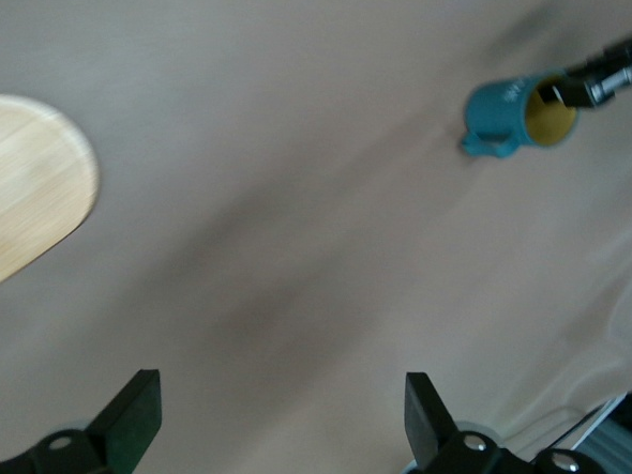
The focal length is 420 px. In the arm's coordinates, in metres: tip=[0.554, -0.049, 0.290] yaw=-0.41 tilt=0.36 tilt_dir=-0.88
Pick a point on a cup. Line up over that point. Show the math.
Cup: at (507, 115)
Going straight down, the gripper lands at: (212, 217)
Gap right in the image ≈ 0.318 m
Gap up in the image ≈ 0.099 m
Image right, in the arm's axes = (cos(yaw), sin(yaw)) = (cos(-0.41), sin(-0.41)) = (0.917, -0.399)
Image up, in the arm's axes = (-sin(yaw), cos(yaw)) = (0.399, 0.917)
Move = gap right × image right + gap up × image up = 0.318 × (0.917, -0.399) + 0.099 × (0.399, 0.917) = (0.331, -0.036) m
New position = tip + move = (0.554, -0.049) + (0.331, -0.036) = (0.885, -0.085) m
Distance to move = √(0.331² + (-0.036)²) = 0.333 m
Lined up to begin with (within 0.02 m)? 0.333 ≥ 0.02, so no
